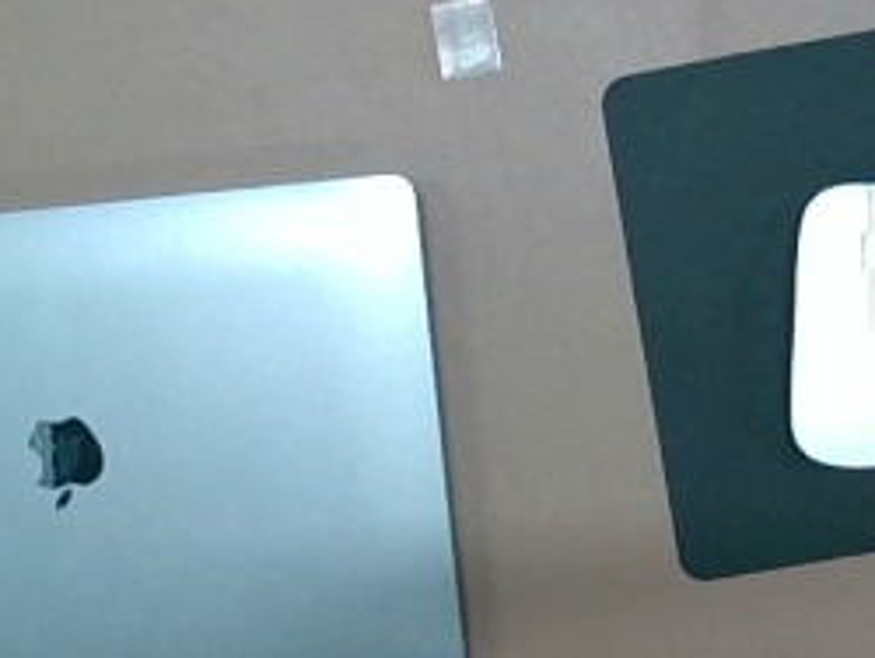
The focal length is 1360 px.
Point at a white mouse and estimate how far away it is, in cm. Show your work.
Position in the image: (869, 250)
Opposite edges: (868, 183), (868, 467)
Apparent span = 467 - 183 = 284 px
True span ~ 11.4 cm
Depth = focal length * true span / apparent span = 1360 * 11.4 / 284 = 54.6 cm
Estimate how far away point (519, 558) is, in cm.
56.6
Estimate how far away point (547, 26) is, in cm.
53.9
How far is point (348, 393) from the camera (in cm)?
55.0
